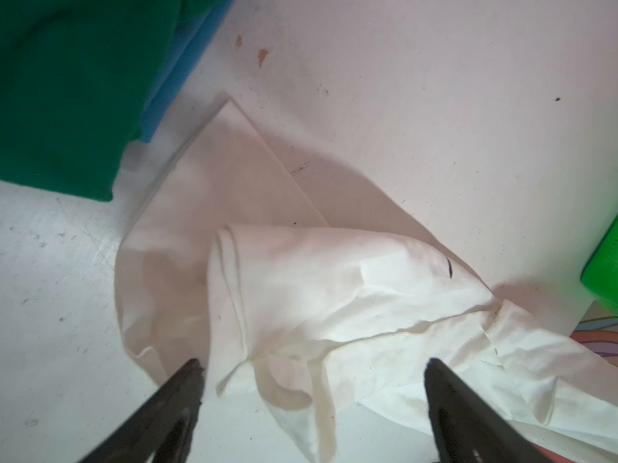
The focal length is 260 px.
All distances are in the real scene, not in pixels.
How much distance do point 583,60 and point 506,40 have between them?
0.436 ft

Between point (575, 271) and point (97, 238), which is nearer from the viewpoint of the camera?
point (97, 238)

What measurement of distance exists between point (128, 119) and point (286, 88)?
0.270ft

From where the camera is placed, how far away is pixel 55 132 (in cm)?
8.4

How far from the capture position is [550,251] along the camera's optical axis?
14.70 inches

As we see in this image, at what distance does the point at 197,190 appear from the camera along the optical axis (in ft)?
0.462

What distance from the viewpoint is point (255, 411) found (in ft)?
0.713

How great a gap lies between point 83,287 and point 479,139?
0.973 feet

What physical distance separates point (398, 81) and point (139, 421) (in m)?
0.201

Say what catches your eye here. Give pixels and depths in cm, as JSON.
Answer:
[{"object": "blue cloth", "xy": [180, 59], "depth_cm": 11.2}, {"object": "folded dark green t-shirt", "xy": [40, 91], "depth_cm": 7.7}]

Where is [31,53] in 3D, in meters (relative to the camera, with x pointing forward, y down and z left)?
(0.072, -0.046, 0.076)

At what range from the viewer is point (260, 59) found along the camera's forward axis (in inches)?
5.23

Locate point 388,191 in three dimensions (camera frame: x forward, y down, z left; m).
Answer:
(0.199, -0.028, -0.061)

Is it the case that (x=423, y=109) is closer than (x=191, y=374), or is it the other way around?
(x=191, y=374)

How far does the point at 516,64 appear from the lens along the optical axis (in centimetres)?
21.4

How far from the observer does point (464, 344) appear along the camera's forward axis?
0.306 meters

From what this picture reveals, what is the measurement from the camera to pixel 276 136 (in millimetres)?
149

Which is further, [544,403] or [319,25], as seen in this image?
[544,403]
